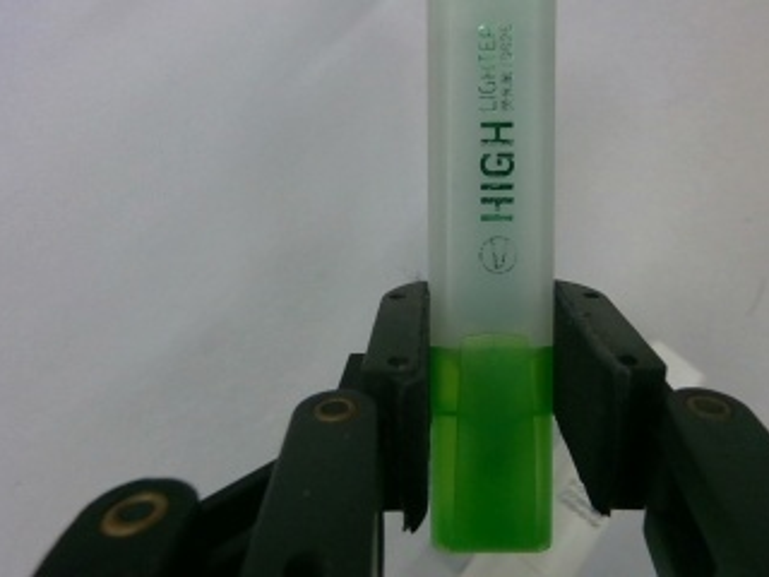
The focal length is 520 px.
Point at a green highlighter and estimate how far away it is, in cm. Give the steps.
Pixel: (491, 34)
Edge pixels: (431, 275), (551, 275)
Size in pixels = 551 - 431 = 120 px
True size ≈ 1.9 cm
Depth = focal length * true size / size in pixels = 520 * 1.9 / 120 = 8.2 cm
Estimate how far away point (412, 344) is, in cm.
7.9
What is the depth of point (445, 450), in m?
0.082
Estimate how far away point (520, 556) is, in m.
0.134
